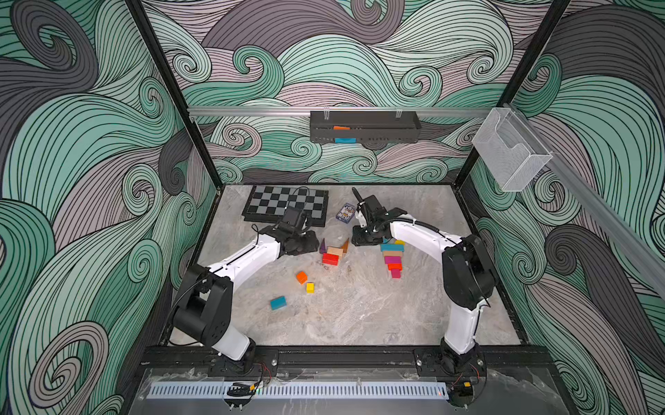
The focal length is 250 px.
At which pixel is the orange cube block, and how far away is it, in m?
(302, 277), 0.901 m
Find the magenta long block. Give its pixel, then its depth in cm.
(388, 259), 97.9 cm
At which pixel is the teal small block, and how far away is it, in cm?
(281, 302), 85.7 cm
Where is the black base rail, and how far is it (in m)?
(509, 362), 0.761 m
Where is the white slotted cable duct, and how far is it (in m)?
(416, 390), 0.713 m
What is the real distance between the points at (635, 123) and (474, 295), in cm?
53.2
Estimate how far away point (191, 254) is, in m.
1.036
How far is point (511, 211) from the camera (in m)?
0.930
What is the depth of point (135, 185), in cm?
73.6
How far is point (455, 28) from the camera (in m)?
0.781
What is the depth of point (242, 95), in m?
0.943
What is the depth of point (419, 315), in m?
0.842
